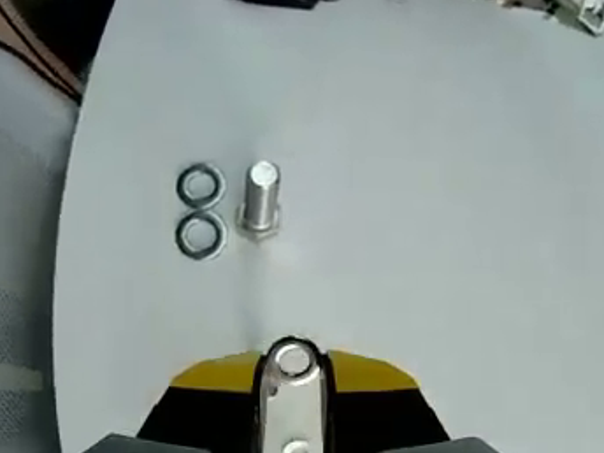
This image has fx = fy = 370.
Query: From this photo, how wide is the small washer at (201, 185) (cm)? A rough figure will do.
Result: 4 cm
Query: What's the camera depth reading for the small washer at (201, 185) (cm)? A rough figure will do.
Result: 27 cm
